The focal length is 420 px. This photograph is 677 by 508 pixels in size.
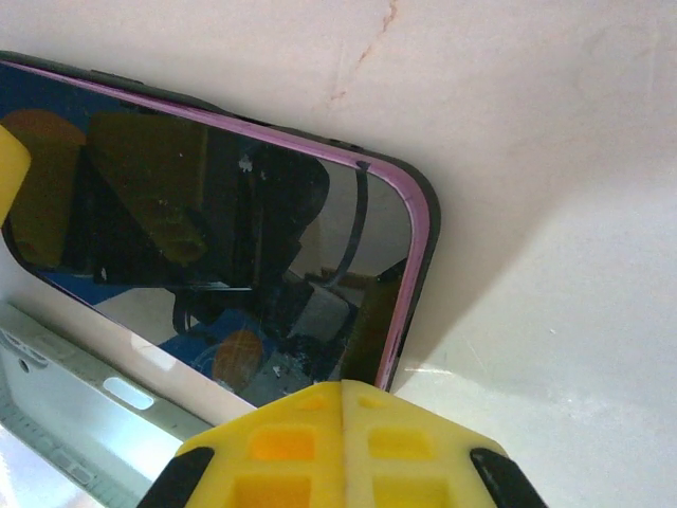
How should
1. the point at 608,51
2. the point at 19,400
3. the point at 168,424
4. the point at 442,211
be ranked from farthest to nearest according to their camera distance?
the point at 19,400, the point at 168,424, the point at 442,211, the point at 608,51

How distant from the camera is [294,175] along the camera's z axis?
0.282ft

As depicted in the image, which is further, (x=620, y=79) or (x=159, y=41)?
(x=159, y=41)

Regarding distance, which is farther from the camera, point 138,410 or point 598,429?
point 138,410

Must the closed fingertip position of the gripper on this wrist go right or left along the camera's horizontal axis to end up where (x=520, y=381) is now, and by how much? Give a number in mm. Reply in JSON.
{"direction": "right", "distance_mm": 40}

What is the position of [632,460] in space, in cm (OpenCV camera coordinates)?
(6.3, 4.4, 8.7)

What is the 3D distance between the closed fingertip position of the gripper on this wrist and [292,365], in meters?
0.017

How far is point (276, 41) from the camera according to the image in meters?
0.095

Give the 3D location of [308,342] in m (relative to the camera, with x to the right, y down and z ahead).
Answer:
(-0.007, 0.021, 0.099)

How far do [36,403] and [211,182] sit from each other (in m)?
0.181

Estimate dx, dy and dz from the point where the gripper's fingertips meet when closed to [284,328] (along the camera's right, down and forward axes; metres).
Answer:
(-0.014, -0.015, 0.008)

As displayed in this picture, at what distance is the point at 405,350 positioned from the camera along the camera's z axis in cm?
10.4

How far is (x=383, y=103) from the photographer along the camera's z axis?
0.088 metres

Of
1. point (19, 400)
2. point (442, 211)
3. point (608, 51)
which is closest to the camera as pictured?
point (608, 51)

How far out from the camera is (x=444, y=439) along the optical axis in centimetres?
6.7

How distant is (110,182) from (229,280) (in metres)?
0.045

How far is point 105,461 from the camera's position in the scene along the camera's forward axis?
7.44 inches

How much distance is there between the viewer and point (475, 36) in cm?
7.7

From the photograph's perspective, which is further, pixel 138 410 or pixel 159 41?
pixel 138 410

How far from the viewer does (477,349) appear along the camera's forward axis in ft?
0.313

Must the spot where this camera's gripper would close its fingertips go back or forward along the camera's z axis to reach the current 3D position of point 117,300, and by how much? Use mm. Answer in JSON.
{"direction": "forward", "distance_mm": 36}

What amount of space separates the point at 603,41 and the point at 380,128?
0.138ft

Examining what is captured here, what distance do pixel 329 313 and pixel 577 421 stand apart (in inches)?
2.32

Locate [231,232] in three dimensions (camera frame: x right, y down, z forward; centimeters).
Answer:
(-2.5, -0.5, 10.0)

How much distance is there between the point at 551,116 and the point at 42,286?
0.191 m

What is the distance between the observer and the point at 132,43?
0.372 feet

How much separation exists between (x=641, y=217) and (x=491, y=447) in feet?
0.160
